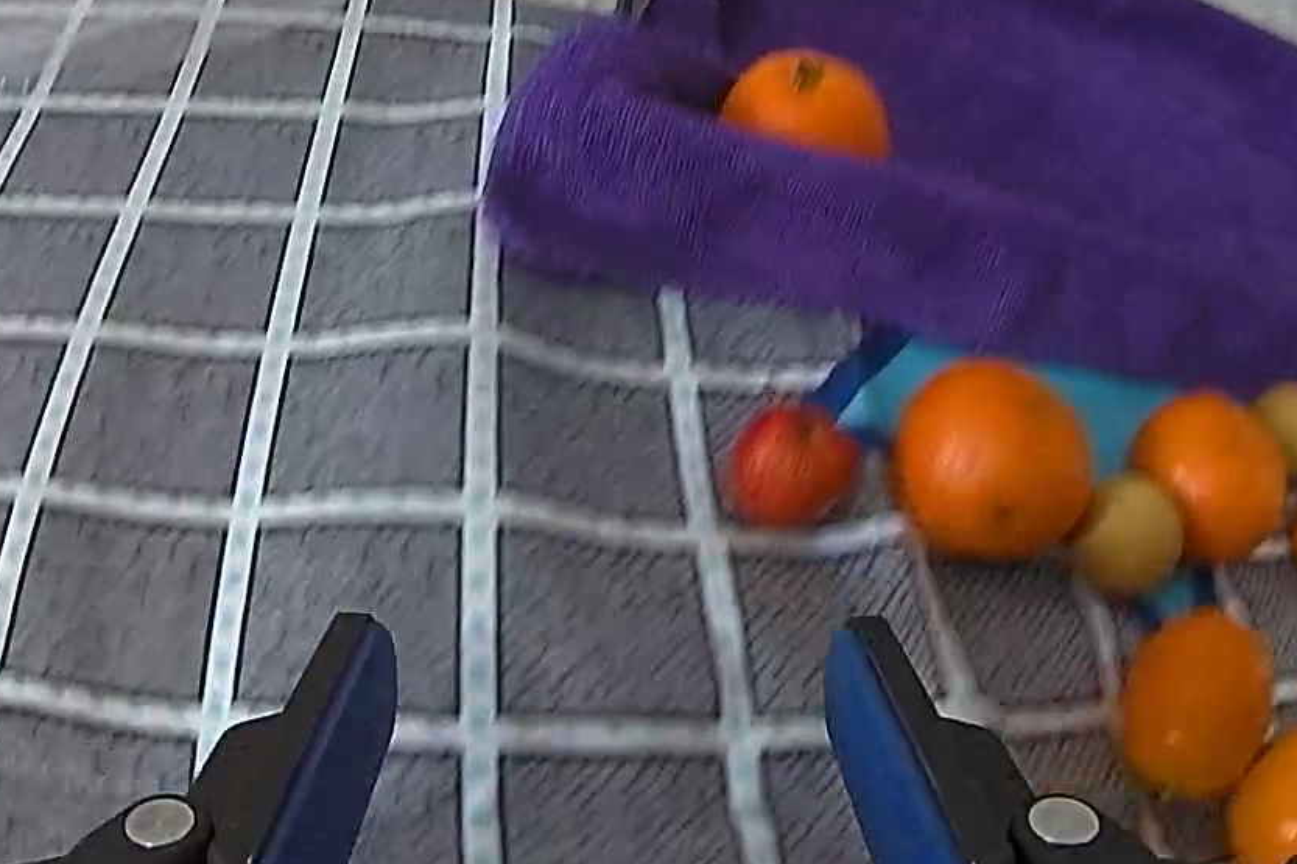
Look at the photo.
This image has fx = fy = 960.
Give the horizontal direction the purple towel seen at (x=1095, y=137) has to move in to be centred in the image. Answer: Left
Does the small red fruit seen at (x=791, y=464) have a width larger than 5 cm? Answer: No
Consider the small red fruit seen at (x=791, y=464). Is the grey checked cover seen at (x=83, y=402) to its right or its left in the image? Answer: Left
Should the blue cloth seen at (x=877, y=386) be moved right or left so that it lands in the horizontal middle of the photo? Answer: Left
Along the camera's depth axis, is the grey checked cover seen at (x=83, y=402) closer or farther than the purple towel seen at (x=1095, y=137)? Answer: Closer
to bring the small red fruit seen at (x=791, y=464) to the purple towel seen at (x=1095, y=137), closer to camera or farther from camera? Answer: Farther
